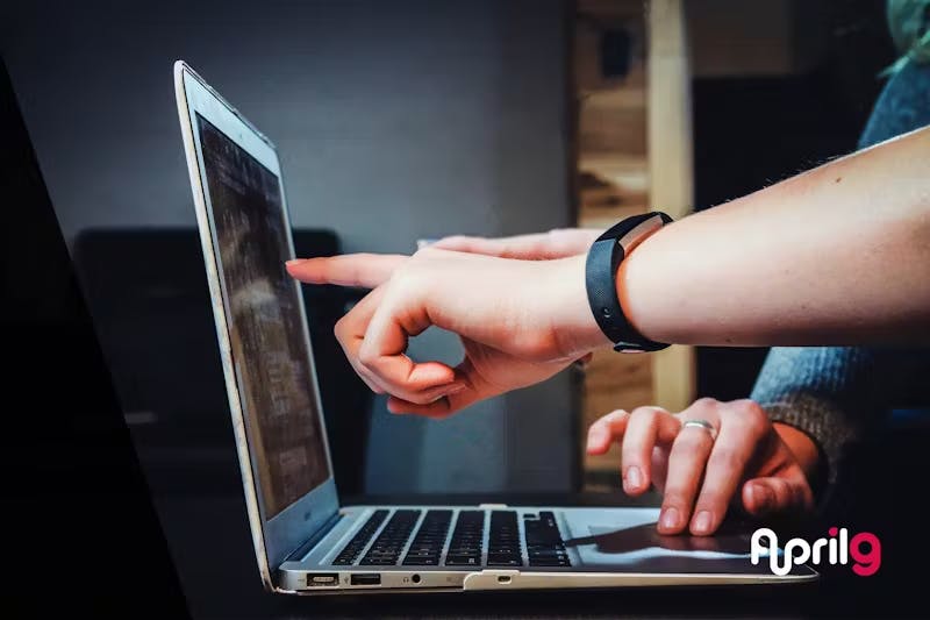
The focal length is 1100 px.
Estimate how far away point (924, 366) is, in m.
0.70
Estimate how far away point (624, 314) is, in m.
0.43
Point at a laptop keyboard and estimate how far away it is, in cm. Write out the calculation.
Position in the image: (460, 539)
Endpoints: (349, 541), (563, 541)
Span in the image = 563 - 349 = 214 px
True span ≈ 9.2 cm
Depth = focal length * true span / span in the image = 1100 * 9.2 / 214 = 47.3 cm
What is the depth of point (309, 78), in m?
0.69
